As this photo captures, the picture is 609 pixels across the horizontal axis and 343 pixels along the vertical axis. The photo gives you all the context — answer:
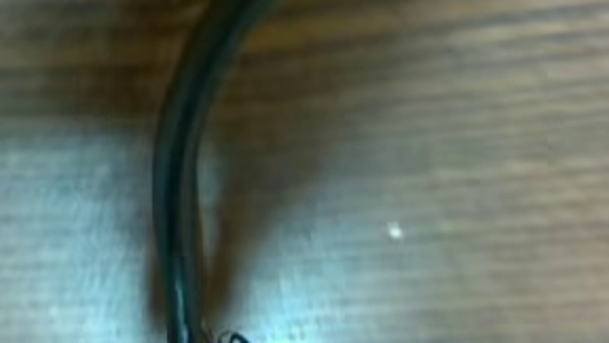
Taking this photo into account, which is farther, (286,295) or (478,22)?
(286,295)

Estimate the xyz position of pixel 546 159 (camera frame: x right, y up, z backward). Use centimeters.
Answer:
(2.9, 0.1, -8.8)

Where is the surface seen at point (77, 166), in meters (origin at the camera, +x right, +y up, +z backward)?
(-0.028, 0.001, -0.080)

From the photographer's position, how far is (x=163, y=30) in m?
0.07

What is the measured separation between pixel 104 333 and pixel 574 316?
67 mm

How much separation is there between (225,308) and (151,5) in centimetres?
4.5

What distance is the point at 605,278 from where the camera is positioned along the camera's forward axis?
101 mm

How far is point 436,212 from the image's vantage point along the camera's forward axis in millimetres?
91

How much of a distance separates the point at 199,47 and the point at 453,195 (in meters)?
0.04

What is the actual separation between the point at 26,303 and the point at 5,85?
0.03 metres

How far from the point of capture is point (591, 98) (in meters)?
0.08

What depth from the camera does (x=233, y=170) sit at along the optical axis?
0.274ft

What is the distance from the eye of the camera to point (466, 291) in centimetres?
9.9

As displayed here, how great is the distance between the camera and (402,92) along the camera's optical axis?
0.262ft

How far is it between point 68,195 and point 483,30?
2.05 inches

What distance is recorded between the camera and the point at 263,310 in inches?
3.84

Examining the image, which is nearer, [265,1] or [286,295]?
[265,1]

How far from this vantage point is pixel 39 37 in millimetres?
71

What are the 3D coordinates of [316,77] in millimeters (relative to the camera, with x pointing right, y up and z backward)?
(1, 11, -78)

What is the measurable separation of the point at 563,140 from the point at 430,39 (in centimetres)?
2.2
